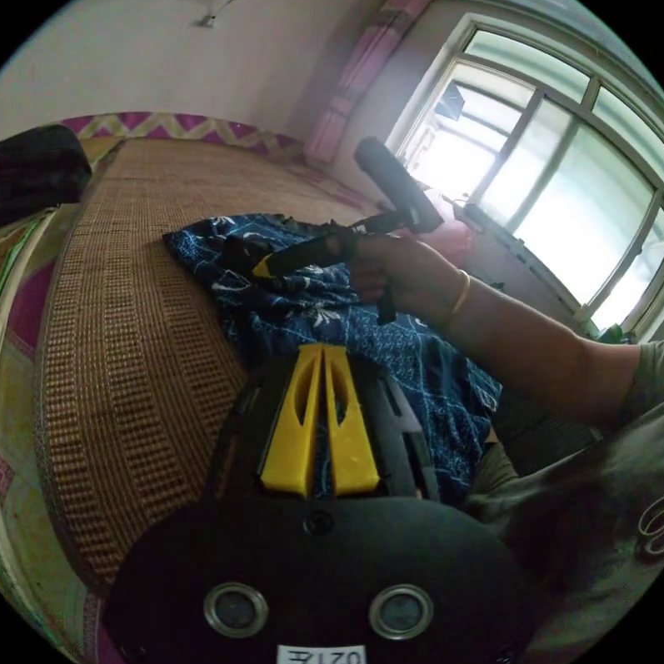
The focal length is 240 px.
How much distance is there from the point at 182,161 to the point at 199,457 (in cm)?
121.9

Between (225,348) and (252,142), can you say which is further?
(252,142)

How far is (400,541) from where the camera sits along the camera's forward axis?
0.040m

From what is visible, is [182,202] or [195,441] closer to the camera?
[195,441]

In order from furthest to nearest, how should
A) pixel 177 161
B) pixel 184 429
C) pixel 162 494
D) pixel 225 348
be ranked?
1. pixel 177 161
2. pixel 225 348
3. pixel 184 429
4. pixel 162 494

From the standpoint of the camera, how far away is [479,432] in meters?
0.358

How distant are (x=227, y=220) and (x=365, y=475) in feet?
1.804

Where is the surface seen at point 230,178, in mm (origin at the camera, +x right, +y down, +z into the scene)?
(-404, -624, 791)

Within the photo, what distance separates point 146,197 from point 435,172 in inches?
82.14

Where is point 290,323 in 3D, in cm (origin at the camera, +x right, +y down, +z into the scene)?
(-5.8, -1.2, 32.5)

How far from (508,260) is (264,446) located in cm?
193.6

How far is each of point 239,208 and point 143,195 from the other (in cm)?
27.4

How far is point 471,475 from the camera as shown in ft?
0.954

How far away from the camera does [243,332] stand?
11.29 inches

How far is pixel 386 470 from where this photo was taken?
63 millimetres

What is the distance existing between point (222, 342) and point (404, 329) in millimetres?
328

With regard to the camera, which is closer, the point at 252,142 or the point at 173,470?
the point at 173,470

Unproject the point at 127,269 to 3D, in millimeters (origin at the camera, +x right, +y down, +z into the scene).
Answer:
(-310, -100, 273)

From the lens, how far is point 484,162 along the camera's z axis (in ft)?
4.518

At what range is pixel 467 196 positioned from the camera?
1.565 meters

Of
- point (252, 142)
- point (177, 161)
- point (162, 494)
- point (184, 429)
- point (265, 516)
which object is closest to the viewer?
point (265, 516)

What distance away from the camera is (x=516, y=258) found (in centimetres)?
135.7

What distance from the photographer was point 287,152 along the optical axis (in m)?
1.978
